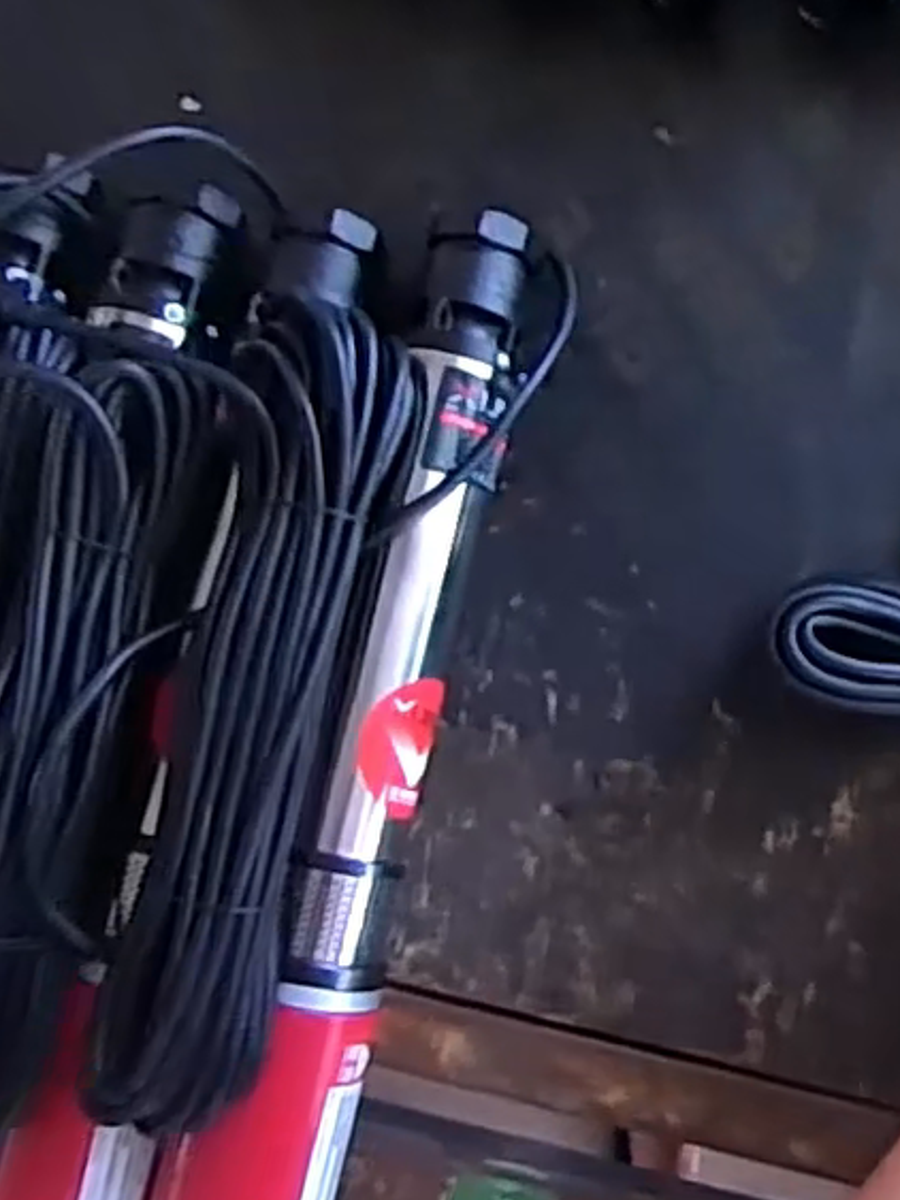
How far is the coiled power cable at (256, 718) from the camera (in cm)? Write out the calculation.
Edge pixels: (352, 312), (164, 1135)
Real span ≈ 35.2 cm
Apparent span = √((352 - 164)² + (1135 - 312)²) = 844 px
Focal length ≈ 1210 px
Distance = focal length × real span / apparent span = 1210 × 35.2 / 844 = 50.5 cm
